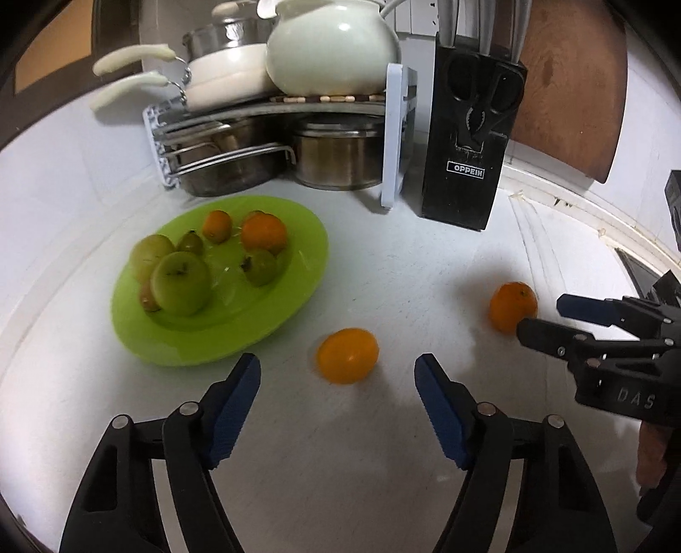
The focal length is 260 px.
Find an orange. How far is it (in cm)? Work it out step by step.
Position in the image: (348, 354)
Edge pixels: (319, 369), (377, 342)
Span in the image = sqrt((377 - 319)^2 + (369 - 342)^2) = 64 px
Real span ≈ 3.7 cm
Distance = focal length * real span / span in the image = 260 * 3.7 / 64 = 15.0 cm
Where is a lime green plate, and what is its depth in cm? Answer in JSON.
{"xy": [242, 314], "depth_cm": 18.4}
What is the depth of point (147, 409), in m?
0.135
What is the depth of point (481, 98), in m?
0.162
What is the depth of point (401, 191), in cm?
33.4
